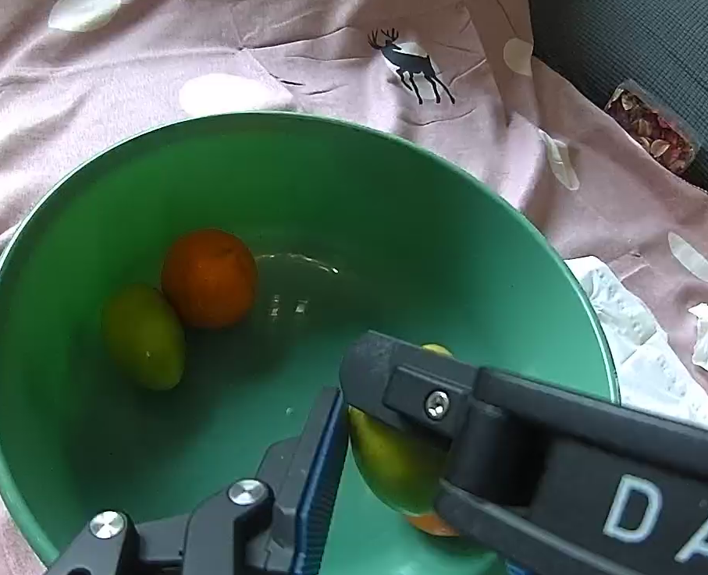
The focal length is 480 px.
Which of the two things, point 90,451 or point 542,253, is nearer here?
point 90,451

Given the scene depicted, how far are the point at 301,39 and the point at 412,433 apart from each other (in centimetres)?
40.5

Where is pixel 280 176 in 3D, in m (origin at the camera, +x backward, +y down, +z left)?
(-0.206, -0.048, 0.033)

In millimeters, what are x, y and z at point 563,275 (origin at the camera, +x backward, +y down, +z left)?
(-173, -5, -81)

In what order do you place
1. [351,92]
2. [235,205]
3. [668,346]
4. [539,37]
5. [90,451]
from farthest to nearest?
1. [539,37]
2. [351,92]
3. [668,346]
4. [235,205]
5. [90,451]

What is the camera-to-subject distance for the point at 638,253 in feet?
1.22

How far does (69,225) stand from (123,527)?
0.11 m

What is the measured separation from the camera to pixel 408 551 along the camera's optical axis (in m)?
0.16

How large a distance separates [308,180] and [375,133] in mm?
36

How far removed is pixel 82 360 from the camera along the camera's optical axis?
0.16 meters

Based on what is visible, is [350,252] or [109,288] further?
[350,252]

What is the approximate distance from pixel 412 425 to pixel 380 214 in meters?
0.14

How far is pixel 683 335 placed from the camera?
304mm

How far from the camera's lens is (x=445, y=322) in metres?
0.22

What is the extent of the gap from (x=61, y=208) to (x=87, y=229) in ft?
0.06

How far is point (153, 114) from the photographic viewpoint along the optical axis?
29.1 cm

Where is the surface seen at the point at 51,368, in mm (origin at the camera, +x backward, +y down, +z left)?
(-138, 27, 105)

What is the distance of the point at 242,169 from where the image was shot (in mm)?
197

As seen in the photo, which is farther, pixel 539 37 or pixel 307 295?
pixel 539 37

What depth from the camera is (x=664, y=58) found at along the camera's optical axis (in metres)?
0.46

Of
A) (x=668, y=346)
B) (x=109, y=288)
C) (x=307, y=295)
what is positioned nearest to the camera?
(x=109, y=288)

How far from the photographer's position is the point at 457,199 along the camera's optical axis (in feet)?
0.67

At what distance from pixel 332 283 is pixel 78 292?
0.384 ft
